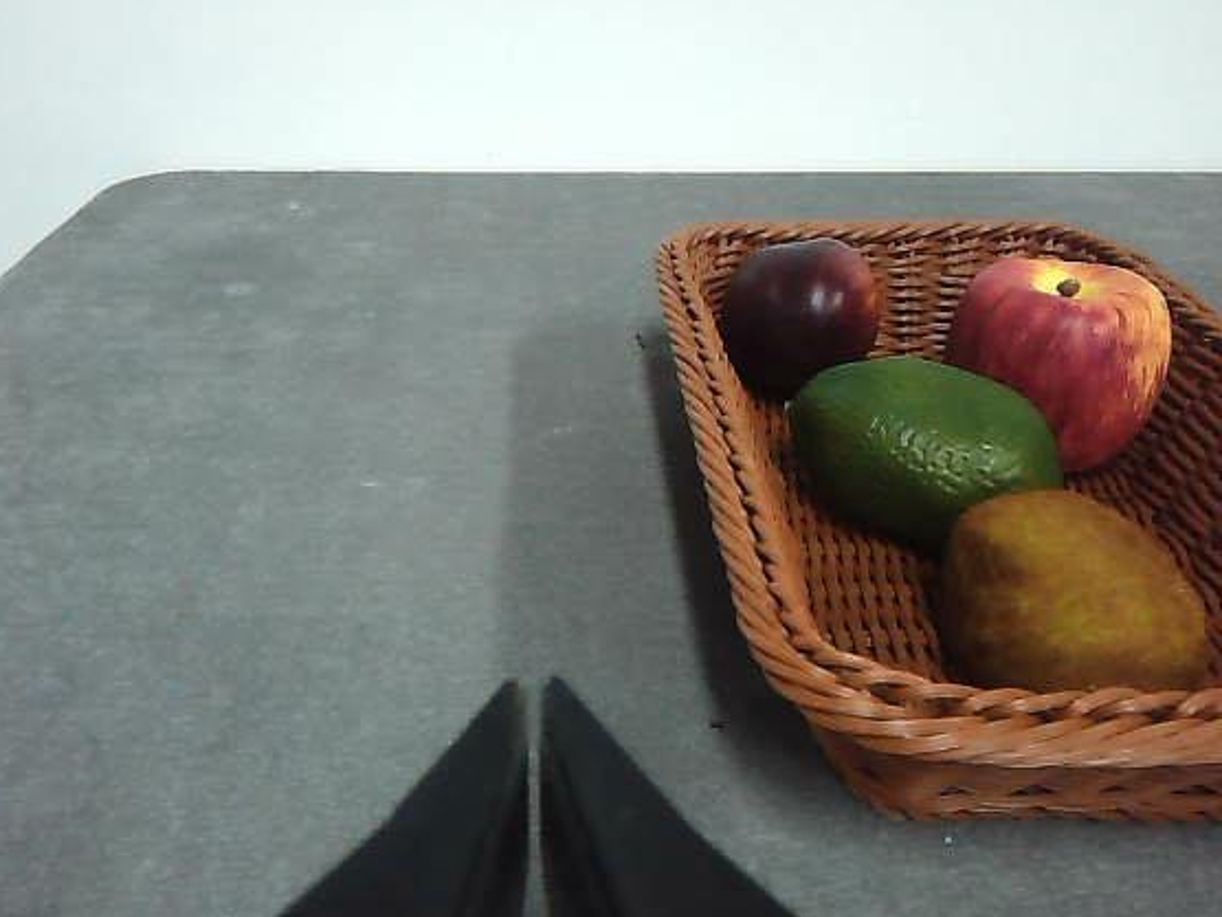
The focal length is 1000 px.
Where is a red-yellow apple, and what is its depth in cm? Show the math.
Location: (1060, 348)
Edges: (988, 266), (1151, 414)
Size in pixels = sqrt((1151 - 988)^2 + (414 - 266)^2) = 220 px
Physical size: about 7.2 cm
Depth = focal length * physical size / size in pixels = 1000 * 7.2 / 220 = 32.7 cm
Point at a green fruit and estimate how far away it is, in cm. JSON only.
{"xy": [921, 447], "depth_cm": 30.0}
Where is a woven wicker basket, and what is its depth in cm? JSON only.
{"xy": [783, 579], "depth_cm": 22.9}
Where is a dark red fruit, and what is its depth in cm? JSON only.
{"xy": [801, 311], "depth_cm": 37.4}
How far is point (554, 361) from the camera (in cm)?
46.0
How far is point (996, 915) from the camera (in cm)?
22.7
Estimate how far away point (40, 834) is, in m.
0.24
